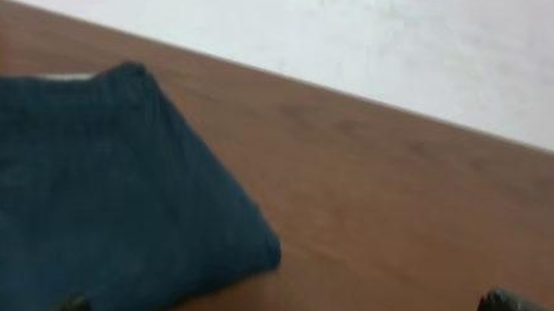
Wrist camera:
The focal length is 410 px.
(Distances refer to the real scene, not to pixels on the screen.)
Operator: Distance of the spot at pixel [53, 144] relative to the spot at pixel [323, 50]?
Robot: 41.6 centimeters
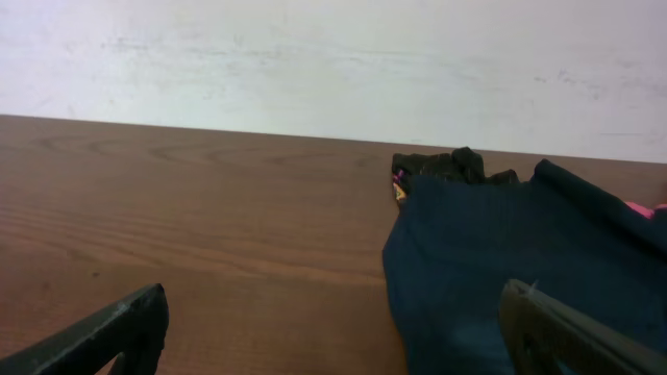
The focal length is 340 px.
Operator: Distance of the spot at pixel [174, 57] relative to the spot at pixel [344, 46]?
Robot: 28.8 centimeters
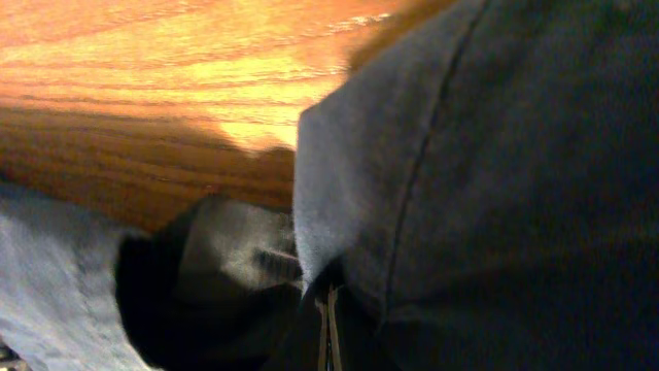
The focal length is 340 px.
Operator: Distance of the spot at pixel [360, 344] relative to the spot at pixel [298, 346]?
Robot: 1.1 centimeters
